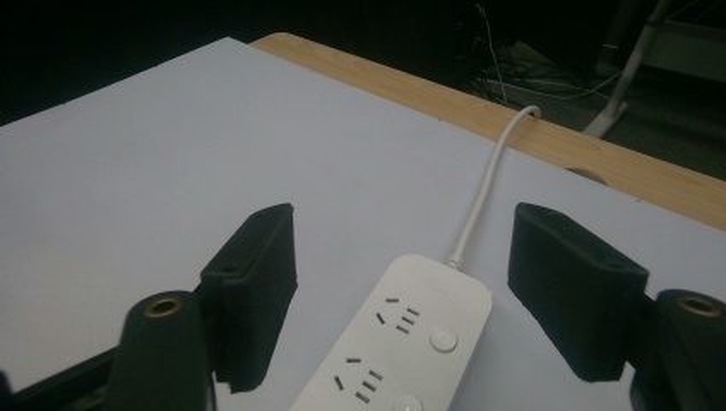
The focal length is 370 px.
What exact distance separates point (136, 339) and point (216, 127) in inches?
15.80

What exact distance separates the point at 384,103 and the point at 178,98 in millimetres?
262

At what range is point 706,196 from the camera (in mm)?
332

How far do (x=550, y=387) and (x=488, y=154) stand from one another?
0.705 ft

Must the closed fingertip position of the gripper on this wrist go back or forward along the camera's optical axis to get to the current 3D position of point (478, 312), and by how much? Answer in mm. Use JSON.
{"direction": "forward", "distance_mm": 102}

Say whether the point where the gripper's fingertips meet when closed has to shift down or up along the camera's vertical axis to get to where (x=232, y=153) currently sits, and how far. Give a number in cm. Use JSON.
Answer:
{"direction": "up", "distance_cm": 6.0}

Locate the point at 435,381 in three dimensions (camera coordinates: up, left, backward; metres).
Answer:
(-0.090, -0.037, -0.189)

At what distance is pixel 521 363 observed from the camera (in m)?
0.224

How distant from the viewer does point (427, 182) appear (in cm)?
34.0

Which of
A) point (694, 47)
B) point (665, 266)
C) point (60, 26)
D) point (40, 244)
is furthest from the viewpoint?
point (694, 47)

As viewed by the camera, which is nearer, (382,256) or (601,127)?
(382,256)

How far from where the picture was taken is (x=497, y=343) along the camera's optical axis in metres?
0.233

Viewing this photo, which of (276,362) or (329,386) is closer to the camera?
(329,386)

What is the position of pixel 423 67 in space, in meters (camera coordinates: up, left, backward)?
(0.630, -0.281, -1.702)

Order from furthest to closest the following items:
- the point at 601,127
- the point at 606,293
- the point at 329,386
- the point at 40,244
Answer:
the point at 601,127 → the point at 40,244 → the point at 329,386 → the point at 606,293

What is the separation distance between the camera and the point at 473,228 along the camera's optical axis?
11.80 inches

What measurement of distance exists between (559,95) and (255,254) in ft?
6.462

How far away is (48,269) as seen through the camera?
28.9cm

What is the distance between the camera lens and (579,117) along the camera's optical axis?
62.46 inches

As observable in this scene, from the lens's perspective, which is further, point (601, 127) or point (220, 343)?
point (601, 127)

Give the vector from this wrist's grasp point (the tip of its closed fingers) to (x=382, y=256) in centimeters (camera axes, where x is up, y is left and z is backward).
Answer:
(-3.2, -0.7, -17.3)

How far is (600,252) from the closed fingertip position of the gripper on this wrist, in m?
0.055

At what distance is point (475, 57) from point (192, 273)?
1963mm

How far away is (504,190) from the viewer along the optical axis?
0.326 metres

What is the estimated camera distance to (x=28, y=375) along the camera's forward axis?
0.232 metres

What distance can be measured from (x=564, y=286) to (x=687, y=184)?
37.5 cm

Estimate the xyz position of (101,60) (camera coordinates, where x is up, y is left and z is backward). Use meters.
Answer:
(0.225, 0.406, -0.576)
